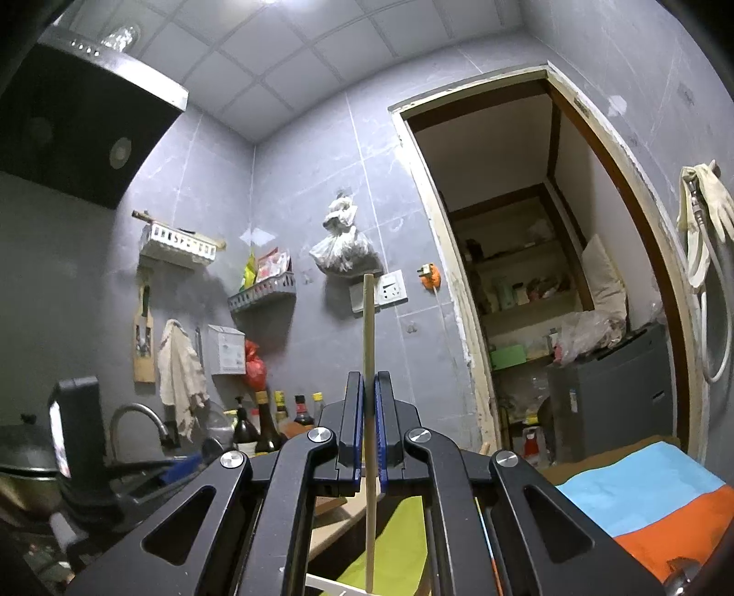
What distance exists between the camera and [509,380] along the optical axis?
168.0 centimetres

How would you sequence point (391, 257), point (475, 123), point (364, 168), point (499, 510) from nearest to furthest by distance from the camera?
point (499, 510), point (391, 257), point (364, 168), point (475, 123)

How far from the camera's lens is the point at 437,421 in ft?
2.258

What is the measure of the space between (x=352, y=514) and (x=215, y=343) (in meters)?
0.657

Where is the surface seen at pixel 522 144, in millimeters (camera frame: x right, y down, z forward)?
(1031, -1058, 1403)

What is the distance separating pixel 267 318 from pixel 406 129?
0.893m

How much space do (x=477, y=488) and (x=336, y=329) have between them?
2.684 ft

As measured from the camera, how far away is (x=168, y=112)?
1.247 ft

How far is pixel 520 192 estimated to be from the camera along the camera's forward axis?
5.930ft

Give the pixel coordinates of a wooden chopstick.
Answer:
(368, 329)

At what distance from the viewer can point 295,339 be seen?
0.941 m

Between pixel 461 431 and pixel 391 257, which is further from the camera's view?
pixel 391 257

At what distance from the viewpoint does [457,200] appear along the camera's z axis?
1996mm

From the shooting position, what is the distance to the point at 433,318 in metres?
0.744

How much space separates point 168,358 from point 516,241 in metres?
2.172

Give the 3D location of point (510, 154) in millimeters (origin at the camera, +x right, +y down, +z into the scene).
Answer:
(995, -1032, 1523)

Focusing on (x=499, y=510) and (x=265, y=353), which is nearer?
(x=499, y=510)

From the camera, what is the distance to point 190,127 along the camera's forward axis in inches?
35.75
